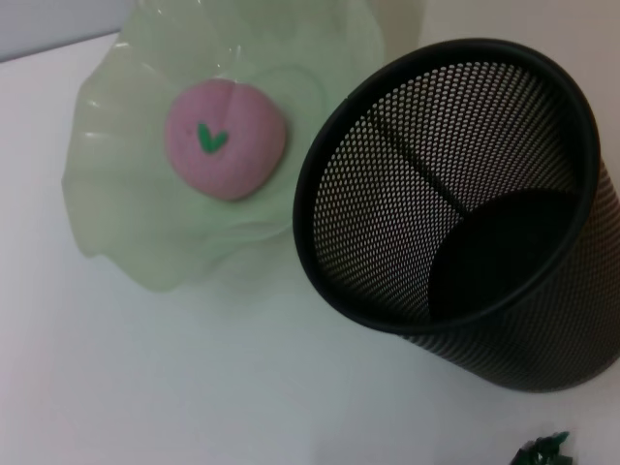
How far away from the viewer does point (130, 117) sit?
370 millimetres

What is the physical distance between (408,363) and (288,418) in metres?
0.064

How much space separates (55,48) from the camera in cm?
56.4

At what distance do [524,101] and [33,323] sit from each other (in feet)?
1.212

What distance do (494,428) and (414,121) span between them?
0.116 m

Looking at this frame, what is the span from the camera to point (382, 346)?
0.255 m

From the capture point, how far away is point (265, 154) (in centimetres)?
31.3

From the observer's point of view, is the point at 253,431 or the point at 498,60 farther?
the point at 253,431

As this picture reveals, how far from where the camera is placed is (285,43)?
363mm

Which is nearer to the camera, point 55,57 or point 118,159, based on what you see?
point 118,159

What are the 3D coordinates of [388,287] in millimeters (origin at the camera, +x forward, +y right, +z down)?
(212, 26, 19)

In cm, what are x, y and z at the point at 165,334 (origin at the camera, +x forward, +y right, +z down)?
(33.5, -8.6, 5.7)

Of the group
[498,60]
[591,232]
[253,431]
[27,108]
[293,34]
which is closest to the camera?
[591,232]

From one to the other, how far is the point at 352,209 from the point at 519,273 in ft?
0.249

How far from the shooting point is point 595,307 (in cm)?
16.4

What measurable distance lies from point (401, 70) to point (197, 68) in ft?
0.793

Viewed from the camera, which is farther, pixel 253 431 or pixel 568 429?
pixel 253 431

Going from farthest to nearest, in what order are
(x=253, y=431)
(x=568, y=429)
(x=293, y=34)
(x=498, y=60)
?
1. (x=293, y=34)
2. (x=253, y=431)
3. (x=568, y=429)
4. (x=498, y=60)

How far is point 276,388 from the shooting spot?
0.911 ft

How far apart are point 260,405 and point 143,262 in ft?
0.315

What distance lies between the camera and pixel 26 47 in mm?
590

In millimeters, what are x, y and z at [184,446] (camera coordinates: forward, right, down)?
(297, -66, 106)

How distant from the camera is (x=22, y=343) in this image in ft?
1.359
